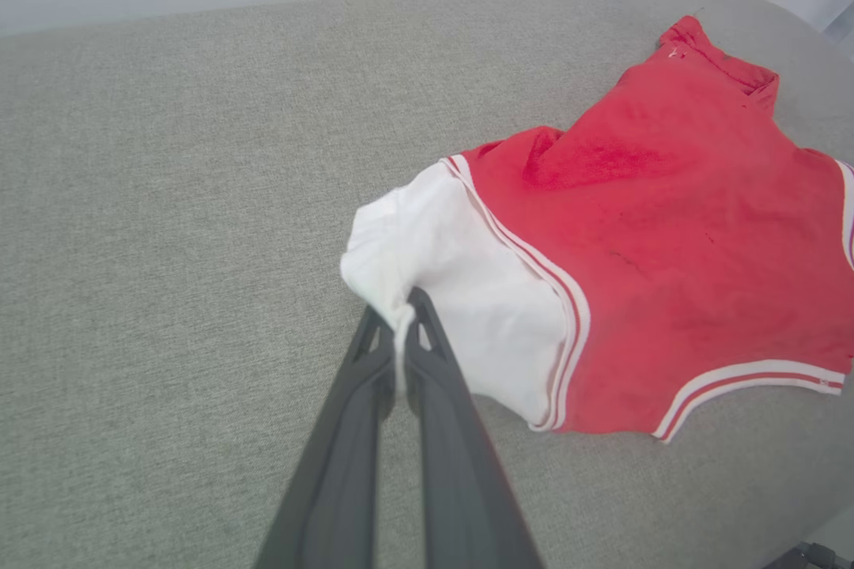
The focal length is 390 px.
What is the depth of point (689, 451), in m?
0.208
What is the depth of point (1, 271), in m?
0.193
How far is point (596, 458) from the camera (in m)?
0.198
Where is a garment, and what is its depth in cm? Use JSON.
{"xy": [639, 250], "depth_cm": 23.4}
